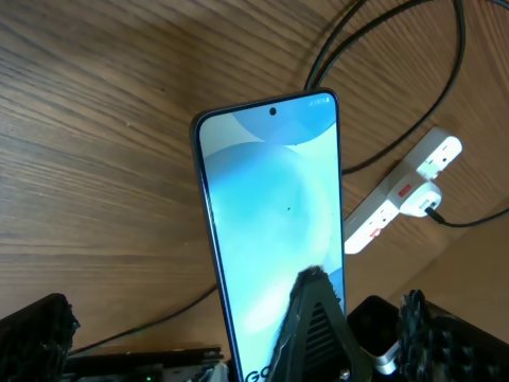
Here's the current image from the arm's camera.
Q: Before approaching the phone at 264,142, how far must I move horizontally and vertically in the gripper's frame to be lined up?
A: right: 11 mm, up: 24 mm
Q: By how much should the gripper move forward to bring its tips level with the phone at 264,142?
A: 76 mm
